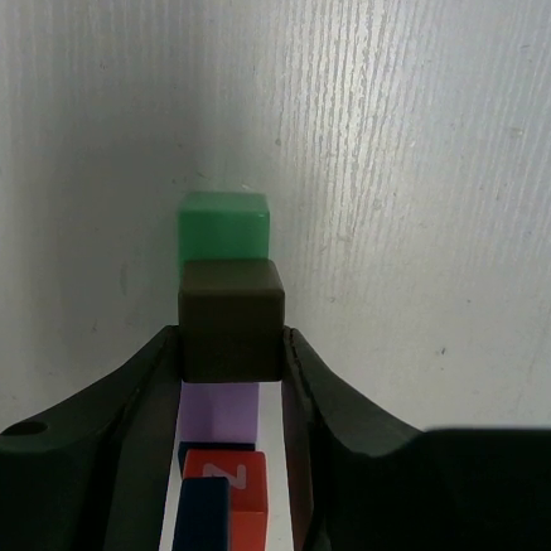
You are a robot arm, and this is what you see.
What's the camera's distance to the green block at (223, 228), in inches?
Depth: 6.1 inches.
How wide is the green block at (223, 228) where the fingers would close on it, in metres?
The green block at (223, 228): about 0.029 metres.
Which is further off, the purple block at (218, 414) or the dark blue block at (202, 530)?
The purple block is further.
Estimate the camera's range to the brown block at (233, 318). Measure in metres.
Roughly 0.140 metres.
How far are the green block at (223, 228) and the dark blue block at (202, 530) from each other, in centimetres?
Around 8.7 centimetres.
